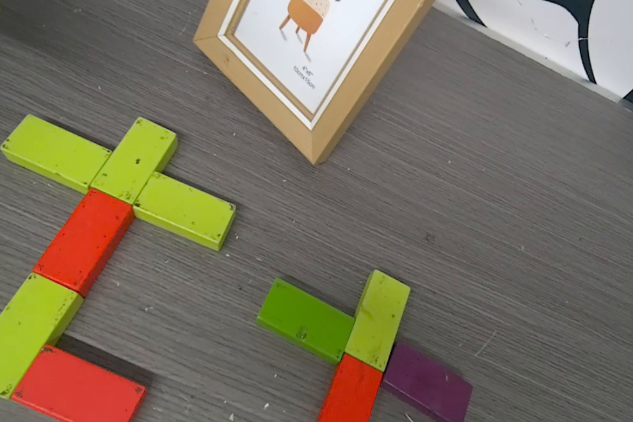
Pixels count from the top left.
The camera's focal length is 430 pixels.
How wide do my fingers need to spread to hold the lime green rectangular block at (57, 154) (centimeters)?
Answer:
3.2 cm
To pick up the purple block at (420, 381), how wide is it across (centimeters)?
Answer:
3.1 cm
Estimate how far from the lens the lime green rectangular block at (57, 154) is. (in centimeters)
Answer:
28.7 cm
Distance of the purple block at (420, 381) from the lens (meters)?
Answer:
0.281 m
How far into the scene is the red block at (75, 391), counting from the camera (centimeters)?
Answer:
23.3 cm
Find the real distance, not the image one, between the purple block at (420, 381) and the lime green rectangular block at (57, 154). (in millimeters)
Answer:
278 mm
